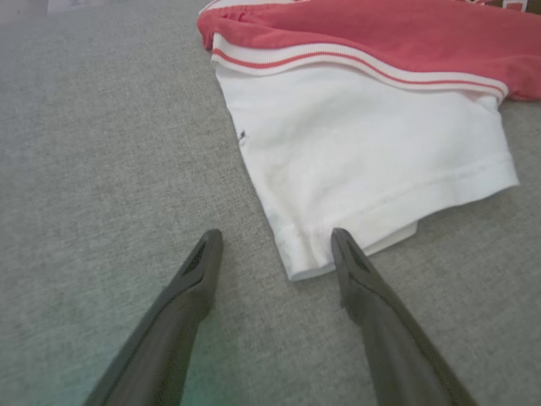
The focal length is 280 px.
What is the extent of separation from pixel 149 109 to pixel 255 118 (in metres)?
0.053

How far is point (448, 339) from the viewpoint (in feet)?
0.292

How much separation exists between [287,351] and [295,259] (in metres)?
0.030

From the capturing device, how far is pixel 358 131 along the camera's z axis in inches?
5.05

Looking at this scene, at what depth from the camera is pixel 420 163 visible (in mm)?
114

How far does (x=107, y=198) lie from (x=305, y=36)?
0.128m

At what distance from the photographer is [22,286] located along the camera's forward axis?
0.089 metres

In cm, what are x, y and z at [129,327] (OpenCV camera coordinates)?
(-4.5, 3.9, 8.5)

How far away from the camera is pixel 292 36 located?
0.150 m

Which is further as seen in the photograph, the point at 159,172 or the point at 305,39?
the point at 305,39

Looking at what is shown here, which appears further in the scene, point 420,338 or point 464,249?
point 464,249

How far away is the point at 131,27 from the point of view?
0.624ft

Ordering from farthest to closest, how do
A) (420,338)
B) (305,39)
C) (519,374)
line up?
(305,39) → (519,374) → (420,338)

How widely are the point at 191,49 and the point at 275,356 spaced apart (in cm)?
17.3

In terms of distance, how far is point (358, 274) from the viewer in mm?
79

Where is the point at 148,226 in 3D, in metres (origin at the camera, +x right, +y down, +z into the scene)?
(-0.045, 0.009, 0.103)

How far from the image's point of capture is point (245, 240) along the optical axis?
10.2cm

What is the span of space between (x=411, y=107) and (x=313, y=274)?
0.098 meters

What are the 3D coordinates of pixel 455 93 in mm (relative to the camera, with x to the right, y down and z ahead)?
(93, -55, 137)

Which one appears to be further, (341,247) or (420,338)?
(341,247)

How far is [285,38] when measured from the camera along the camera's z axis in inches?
5.91

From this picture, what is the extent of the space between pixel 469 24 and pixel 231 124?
0.159m

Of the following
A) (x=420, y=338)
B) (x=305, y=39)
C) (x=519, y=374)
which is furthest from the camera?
(x=305, y=39)
